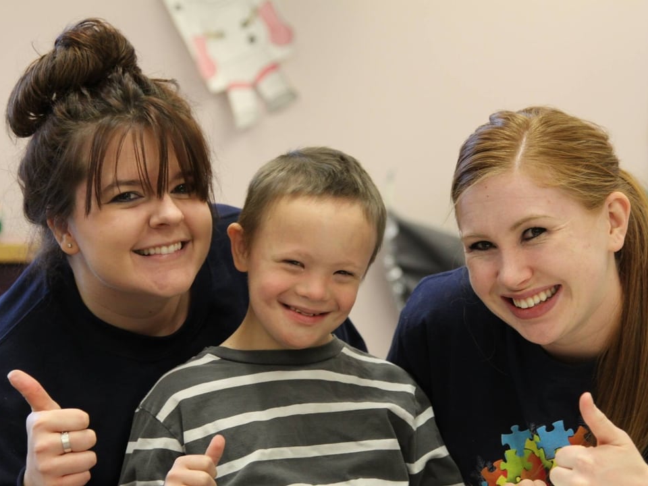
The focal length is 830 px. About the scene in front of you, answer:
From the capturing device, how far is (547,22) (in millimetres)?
3147

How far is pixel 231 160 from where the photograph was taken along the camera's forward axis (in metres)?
2.80

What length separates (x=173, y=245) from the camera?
4.73 feet

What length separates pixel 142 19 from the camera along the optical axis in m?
2.65

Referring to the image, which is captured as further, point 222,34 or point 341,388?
point 222,34

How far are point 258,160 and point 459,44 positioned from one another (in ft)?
2.85

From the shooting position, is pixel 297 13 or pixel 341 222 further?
pixel 297 13

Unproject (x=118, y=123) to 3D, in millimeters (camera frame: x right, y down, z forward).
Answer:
(-342, -198, 1389)

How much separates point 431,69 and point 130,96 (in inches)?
69.7

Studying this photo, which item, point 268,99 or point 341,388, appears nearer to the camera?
point 341,388

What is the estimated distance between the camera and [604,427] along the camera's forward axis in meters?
1.11

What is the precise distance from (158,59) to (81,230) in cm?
140

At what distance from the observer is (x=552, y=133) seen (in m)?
1.37

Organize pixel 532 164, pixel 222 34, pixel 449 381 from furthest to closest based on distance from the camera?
pixel 222 34 → pixel 449 381 → pixel 532 164

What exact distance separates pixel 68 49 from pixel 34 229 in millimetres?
367

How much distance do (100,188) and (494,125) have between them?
2.19ft

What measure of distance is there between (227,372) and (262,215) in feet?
0.89

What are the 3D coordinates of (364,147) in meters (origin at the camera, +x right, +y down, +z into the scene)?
(0.14, -0.34, 2.94)

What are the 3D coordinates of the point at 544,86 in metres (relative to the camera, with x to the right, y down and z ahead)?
(0.84, -0.59, 3.16)

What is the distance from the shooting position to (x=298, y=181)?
56.2 inches

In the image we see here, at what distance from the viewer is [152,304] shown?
152 cm

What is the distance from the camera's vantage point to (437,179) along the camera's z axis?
303 centimetres

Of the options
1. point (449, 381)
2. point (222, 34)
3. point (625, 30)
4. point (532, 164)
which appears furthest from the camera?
point (625, 30)
